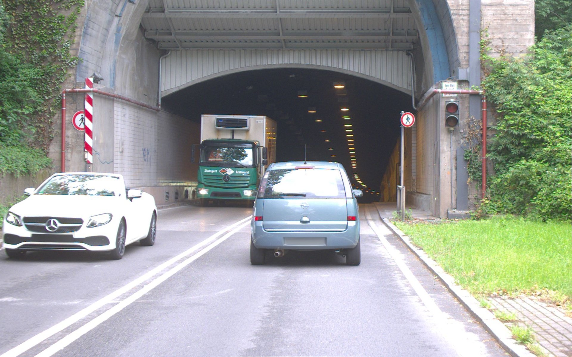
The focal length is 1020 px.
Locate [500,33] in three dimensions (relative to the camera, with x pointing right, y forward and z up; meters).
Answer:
(5.99, 28.27, 3.90)

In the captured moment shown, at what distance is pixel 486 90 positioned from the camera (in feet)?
92.2

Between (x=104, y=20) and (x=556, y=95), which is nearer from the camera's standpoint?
(x=556, y=95)

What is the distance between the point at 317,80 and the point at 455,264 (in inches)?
1191

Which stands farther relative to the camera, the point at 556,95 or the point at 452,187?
the point at 452,187

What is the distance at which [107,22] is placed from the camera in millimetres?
31158

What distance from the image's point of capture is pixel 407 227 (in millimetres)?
24167

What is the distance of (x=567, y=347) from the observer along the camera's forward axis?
8459 millimetres

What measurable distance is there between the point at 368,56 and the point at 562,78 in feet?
38.4

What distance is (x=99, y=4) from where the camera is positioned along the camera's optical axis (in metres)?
30.0

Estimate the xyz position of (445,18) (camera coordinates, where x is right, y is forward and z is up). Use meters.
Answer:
(4.89, 30.93, 4.72)

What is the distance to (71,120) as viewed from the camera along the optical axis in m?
30.0

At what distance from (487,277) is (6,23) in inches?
782

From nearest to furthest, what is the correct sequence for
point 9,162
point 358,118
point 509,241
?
point 509,241, point 9,162, point 358,118

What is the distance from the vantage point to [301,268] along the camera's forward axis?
15.3 metres

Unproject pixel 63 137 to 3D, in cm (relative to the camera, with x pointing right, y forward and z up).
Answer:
(-651, 3014, 109)

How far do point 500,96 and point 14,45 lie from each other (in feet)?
46.5

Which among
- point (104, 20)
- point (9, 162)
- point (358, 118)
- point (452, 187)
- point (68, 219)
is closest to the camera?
point (68, 219)

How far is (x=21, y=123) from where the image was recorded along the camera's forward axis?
28.4m

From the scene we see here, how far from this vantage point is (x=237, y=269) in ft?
49.6

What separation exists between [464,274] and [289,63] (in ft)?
84.6

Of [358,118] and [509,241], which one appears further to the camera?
[358,118]

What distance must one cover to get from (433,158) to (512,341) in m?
27.2
